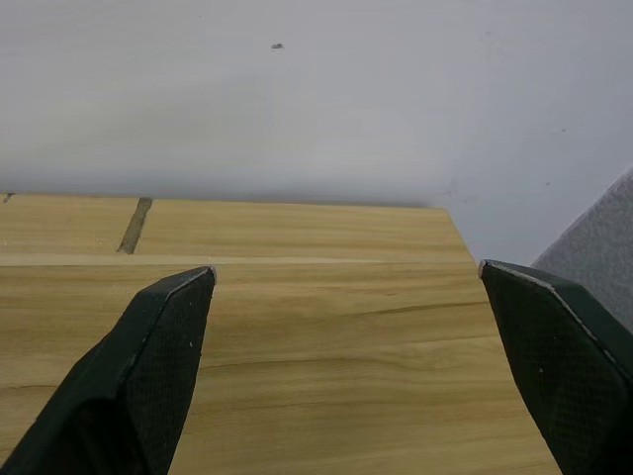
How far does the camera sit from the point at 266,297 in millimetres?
220

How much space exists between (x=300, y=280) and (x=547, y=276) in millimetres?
164

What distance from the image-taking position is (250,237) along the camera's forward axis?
24.7 cm

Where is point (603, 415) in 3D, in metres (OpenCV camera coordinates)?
(0.046, 0.028, 0.060)

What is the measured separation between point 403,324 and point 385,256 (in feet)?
0.17

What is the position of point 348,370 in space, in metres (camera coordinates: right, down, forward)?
(0.017, 0.071, 0.203)

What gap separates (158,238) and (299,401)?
0.407 feet

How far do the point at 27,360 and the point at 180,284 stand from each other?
14.0cm

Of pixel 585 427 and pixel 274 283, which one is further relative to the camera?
pixel 274 283

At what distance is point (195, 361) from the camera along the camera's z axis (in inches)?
3.45

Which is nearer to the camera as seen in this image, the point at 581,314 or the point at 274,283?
the point at 581,314

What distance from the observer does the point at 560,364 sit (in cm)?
7.0

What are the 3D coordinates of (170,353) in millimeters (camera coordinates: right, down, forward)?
(-28, 22, 73)

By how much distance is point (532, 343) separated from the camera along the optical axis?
0.259ft

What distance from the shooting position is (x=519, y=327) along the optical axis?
0.275 feet

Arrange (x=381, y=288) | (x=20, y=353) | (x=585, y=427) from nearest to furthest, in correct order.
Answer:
(x=585, y=427) → (x=20, y=353) → (x=381, y=288)

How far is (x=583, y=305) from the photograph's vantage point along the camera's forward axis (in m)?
0.07

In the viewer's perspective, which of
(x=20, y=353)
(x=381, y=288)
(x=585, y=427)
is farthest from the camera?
(x=381, y=288)

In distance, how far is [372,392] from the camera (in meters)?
0.20

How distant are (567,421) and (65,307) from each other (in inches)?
8.16

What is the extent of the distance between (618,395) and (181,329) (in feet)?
0.25

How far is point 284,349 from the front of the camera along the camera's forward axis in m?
0.20

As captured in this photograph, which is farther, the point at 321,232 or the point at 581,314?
the point at 321,232
